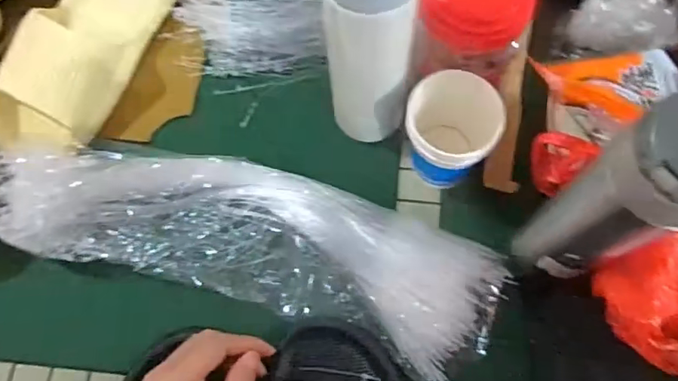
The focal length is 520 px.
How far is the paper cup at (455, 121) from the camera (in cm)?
44.1
